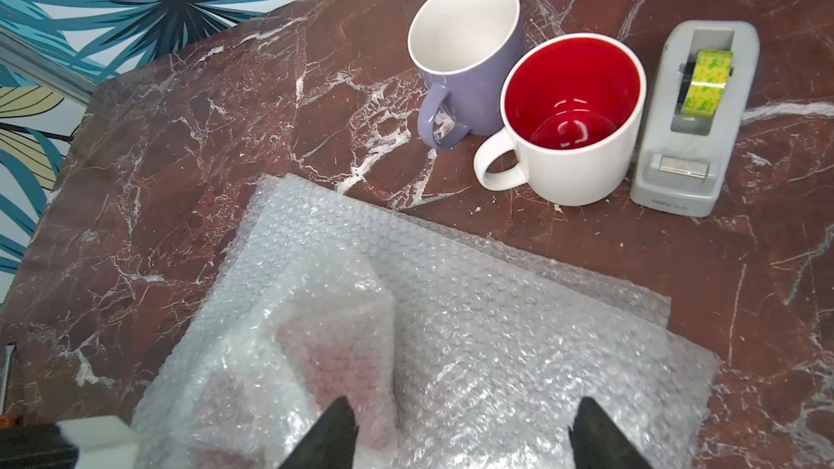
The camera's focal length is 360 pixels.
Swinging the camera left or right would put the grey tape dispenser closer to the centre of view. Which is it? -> right
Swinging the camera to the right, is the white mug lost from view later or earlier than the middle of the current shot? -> later
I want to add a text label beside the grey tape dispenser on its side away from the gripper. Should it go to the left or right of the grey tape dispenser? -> right
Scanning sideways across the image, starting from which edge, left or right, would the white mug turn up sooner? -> right
